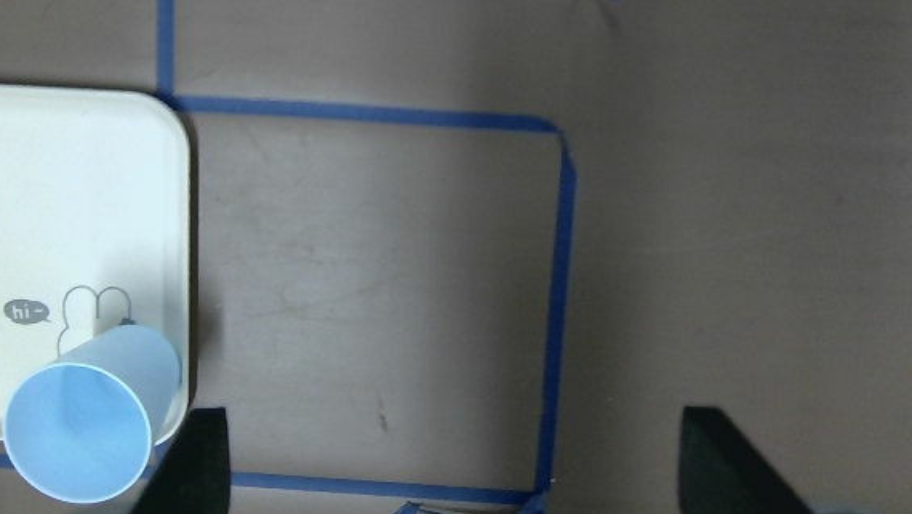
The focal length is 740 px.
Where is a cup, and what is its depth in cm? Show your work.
Position in the image: (82, 425)
Edges: (62, 355), (137, 478)
Span in pixels = sqrt((137 - 62)**2 + (478 - 355)**2) = 144 px
Real span ~ 7.6 cm
Depth = focal length * real span / span in pixels = 740 * 7.6 / 144 = 39.1 cm
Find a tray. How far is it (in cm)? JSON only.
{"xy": [53, 239], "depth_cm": 45.4}
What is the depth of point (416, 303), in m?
0.455
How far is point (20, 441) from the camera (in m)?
0.390
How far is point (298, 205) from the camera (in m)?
0.448
